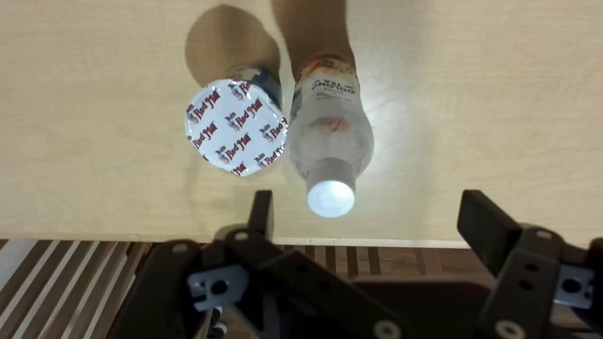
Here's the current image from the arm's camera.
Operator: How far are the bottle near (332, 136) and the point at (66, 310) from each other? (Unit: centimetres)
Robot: 70.4 centimeters.
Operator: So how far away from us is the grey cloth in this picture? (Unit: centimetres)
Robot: No grey cloth visible.
